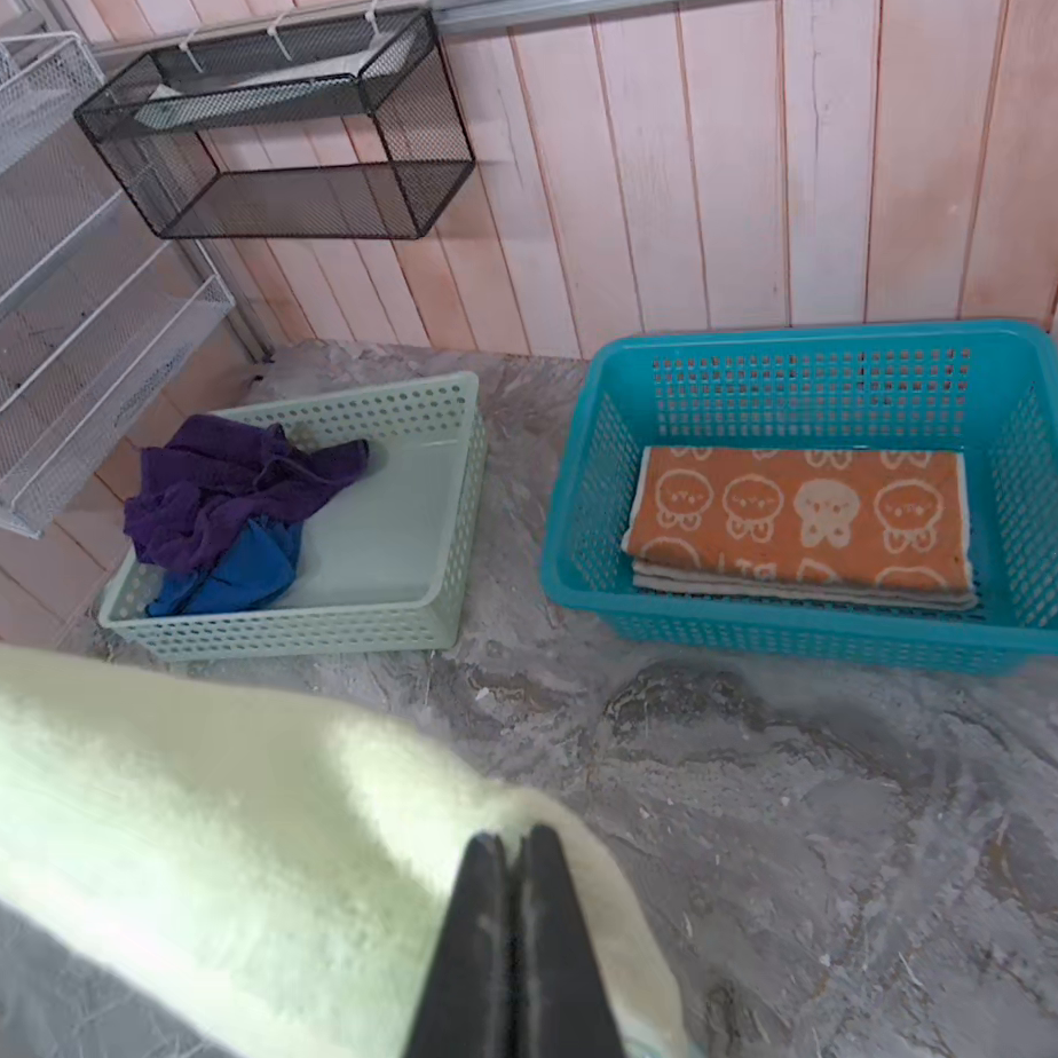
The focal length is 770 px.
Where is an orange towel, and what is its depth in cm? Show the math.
Location: (846, 521)
Edges: (630, 519), (968, 529)
Size in pixels = √((968 − 630)² + (529 − 519)²) = 338 px
True size ≈ 25.2 cm
Distance from the camera = focal length × true size ÷ size in pixels = 770 × 25.2 ÷ 338 = 57.4 cm
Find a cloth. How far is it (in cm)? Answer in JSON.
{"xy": [228, 836], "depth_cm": 10.5}
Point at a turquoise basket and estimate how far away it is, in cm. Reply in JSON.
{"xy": [968, 387], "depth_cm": 61.1}
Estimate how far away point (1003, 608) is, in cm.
54.1
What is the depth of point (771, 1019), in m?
0.445
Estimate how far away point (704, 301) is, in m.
0.747
